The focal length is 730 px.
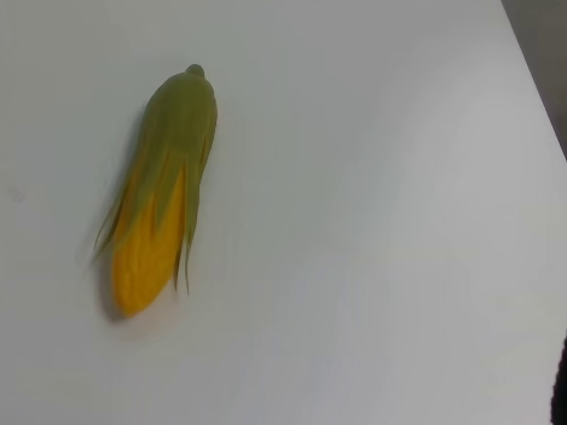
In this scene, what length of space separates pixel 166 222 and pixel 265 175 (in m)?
0.099

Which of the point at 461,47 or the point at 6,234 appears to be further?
the point at 461,47

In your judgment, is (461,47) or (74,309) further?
(461,47)

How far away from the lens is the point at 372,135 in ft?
1.728

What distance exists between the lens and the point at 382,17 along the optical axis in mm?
611

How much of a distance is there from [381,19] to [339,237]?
0.231m

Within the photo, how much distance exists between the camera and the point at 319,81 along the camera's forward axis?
0.555 metres

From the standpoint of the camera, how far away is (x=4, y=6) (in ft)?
1.854

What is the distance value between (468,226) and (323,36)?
0.203 m

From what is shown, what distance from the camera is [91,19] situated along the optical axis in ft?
1.857

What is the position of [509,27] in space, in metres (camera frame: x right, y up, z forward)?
(0.188, 0.155, 0.620)

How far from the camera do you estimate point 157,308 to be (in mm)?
423

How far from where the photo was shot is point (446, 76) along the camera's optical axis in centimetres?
57.4

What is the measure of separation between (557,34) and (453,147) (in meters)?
0.391

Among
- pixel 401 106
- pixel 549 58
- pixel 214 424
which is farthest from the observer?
pixel 549 58

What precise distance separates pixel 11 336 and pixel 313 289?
175 millimetres

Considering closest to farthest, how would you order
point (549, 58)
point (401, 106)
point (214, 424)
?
point (214, 424) < point (401, 106) < point (549, 58)

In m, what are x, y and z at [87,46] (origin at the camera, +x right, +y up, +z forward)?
(-0.149, 0.127, 0.547)

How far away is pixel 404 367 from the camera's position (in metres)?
0.418

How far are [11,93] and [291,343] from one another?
269 mm

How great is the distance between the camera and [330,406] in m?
0.399

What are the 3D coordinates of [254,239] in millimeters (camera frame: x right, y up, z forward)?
(-18, -17, 459)
